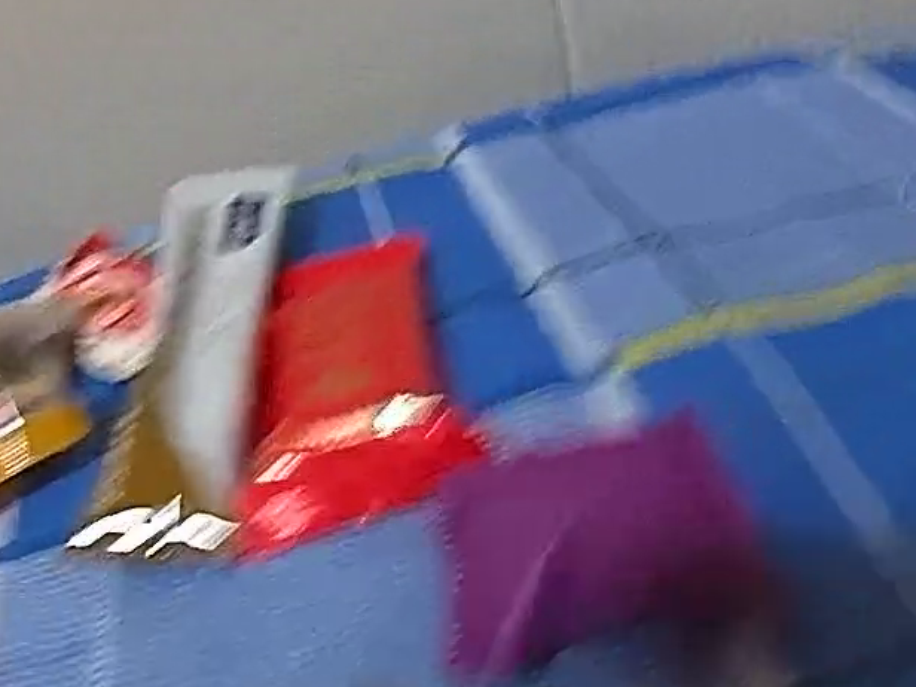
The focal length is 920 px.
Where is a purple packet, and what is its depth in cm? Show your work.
Position in the image: (613, 533)
Endpoints: (452, 579), (745, 507)
Apparent span = √((745 - 452)² + (579 - 507)²) = 302 px
True span ≈ 5.8 cm
Distance from the camera = focal length × true span / apparent span = 920 × 5.8 / 302 = 17.7 cm
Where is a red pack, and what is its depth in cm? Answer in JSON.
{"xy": [357, 426], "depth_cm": 21.6}
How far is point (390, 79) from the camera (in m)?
0.395
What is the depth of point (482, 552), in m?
0.170
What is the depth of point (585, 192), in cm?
30.5
